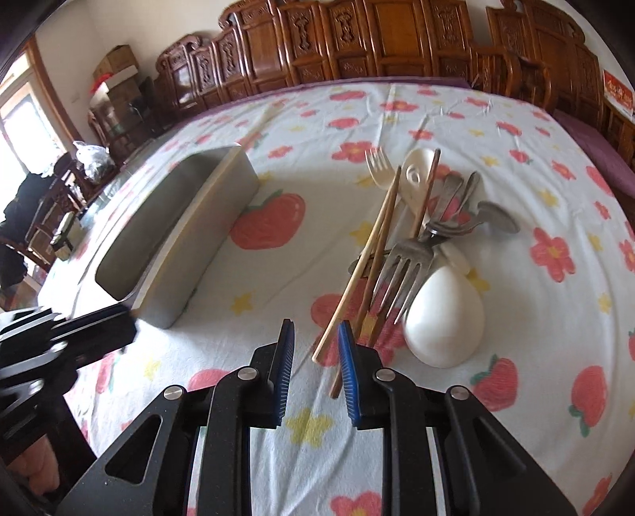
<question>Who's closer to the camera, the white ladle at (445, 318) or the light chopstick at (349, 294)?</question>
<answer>The white ladle.</answer>
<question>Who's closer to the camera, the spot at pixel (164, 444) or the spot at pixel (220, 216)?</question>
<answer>The spot at pixel (164, 444).</answer>
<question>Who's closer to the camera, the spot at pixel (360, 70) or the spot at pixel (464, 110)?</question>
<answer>The spot at pixel (464, 110).</answer>
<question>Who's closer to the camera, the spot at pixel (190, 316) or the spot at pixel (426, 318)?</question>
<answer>The spot at pixel (426, 318).</answer>
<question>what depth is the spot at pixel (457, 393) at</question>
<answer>64 millimeters.</answer>
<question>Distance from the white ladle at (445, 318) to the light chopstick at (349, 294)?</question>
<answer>61 millimeters.</answer>
